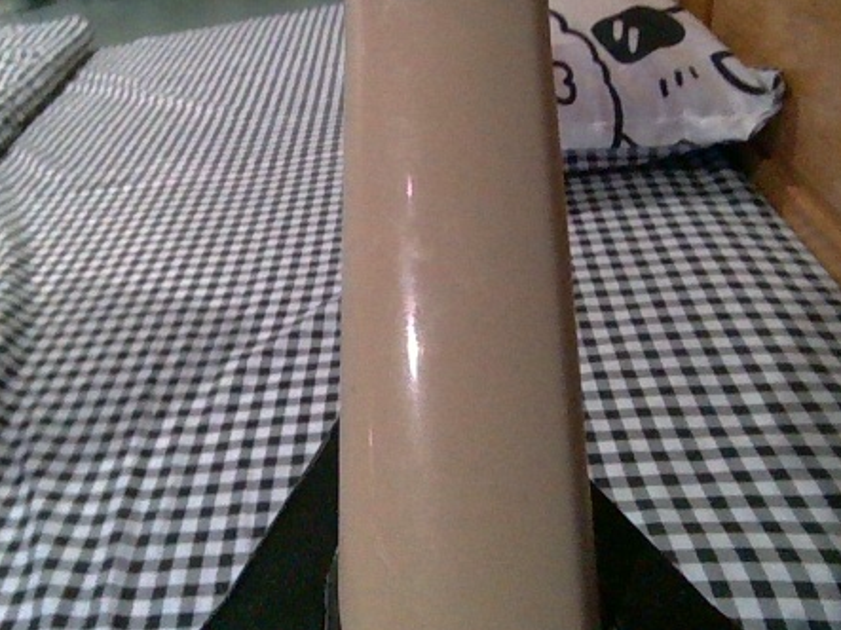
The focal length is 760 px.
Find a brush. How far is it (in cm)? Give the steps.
Pixel: (454, 181)
Opposite edges: (345, 259), (569, 252)
Apparent size = √((569 − 345)² + (259 − 252)²) = 224 px
Real size ≈ 2.4 cm
Depth = focal length × real size / apparent size = 760 × 2.4 / 224 = 8.1 cm
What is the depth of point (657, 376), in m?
0.55
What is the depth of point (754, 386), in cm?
53.4
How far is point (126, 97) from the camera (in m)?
1.25
